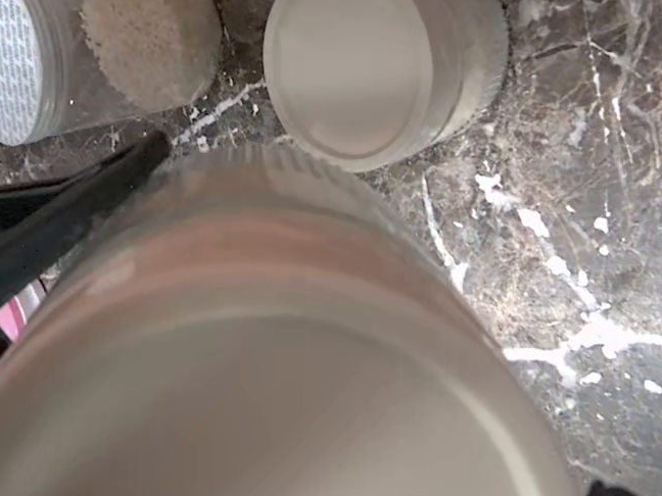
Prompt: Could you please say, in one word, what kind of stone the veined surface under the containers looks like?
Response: Marble

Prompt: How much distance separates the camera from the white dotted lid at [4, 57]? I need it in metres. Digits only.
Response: 0.315

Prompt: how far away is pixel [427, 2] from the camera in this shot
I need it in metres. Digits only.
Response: 0.241

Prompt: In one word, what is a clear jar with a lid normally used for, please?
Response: Storage

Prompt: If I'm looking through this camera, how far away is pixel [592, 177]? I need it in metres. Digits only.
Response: 0.297

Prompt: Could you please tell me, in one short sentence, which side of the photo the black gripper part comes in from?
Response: It comes in from the left side.

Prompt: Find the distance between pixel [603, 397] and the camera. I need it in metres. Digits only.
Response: 0.328

